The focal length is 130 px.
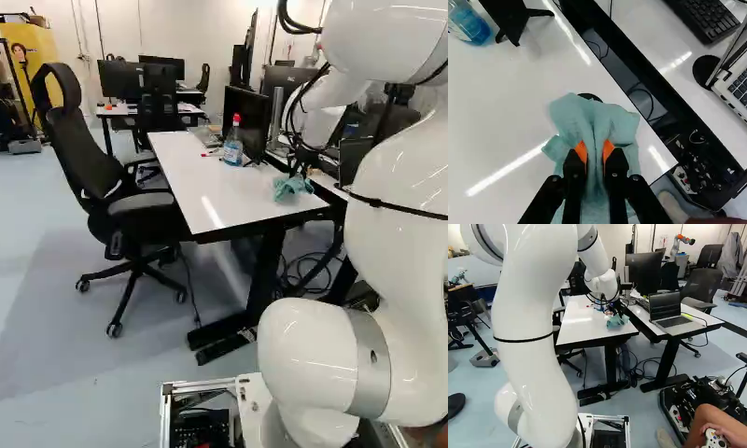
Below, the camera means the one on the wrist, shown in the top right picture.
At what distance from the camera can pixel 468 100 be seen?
0.933 feet

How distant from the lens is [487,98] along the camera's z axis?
0.286m

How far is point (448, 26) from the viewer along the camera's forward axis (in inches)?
10.44

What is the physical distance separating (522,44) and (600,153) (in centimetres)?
33.1

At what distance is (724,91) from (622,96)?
201 millimetres

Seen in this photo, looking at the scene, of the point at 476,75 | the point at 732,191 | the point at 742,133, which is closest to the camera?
the point at 742,133

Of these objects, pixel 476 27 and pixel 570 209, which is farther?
pixel 476 27

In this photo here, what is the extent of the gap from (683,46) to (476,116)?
489 mm

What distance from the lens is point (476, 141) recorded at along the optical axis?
0.854 feet

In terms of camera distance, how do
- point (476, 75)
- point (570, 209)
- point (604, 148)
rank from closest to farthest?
point (570, 209), point (604, 148), point (476, 75)

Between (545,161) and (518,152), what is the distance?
57mm

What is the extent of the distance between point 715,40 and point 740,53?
0.197 ft

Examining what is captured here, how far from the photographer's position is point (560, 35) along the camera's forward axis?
33.4 cm

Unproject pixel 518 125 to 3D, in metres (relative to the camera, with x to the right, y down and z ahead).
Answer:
(-0.164, 0.028, 0.272)

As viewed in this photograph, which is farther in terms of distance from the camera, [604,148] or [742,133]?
[742,133]

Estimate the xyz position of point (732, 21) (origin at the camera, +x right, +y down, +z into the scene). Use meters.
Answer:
(0.314, -0.210, 0.322)

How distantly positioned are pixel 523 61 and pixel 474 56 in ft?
0.406

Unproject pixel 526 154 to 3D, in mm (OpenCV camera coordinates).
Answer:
(-140, 85, 256)

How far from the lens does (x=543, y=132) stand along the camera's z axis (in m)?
0.269

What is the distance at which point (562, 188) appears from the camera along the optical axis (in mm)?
112

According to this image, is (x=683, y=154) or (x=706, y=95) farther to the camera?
(x=683, y=154)

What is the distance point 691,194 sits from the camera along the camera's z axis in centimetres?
82.9

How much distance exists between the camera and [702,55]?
1.050ft
